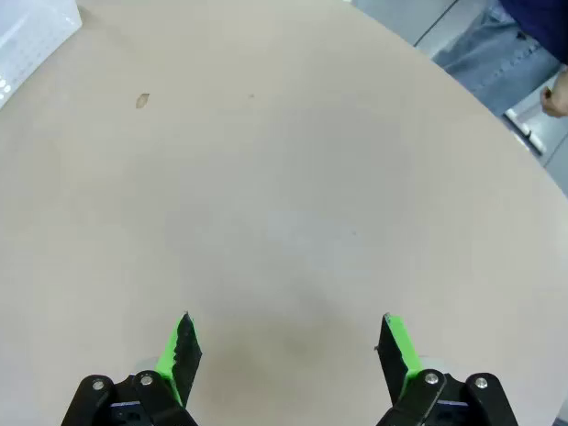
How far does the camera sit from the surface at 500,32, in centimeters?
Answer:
50.6 centimeters
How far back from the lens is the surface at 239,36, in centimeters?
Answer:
29.1 centimeters
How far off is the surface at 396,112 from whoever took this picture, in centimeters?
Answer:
29.5 centimeters
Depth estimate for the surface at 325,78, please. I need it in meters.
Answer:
0.292 meters
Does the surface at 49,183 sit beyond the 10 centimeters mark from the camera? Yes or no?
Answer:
yes
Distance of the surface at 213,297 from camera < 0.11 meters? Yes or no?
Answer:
no
